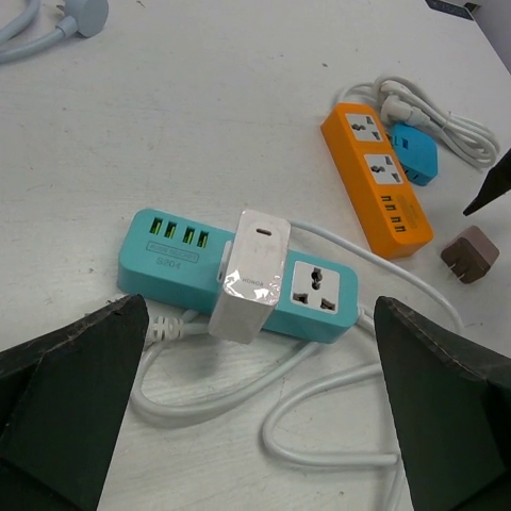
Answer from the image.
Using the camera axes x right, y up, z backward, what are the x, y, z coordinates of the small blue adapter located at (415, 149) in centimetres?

(15.3, 11.8, -45.0)

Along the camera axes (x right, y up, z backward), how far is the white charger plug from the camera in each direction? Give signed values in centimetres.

(-1.0, -0.6, -21.0)

